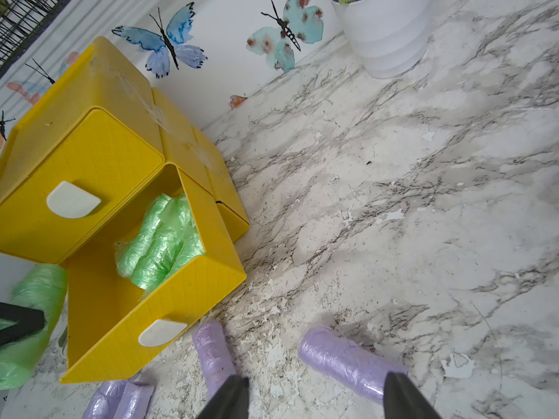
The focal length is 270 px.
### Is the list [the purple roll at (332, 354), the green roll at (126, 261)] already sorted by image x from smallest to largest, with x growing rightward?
No.

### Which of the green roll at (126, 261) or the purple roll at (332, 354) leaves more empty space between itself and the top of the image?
The purple roll.

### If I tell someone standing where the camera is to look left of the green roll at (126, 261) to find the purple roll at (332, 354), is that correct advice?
No.

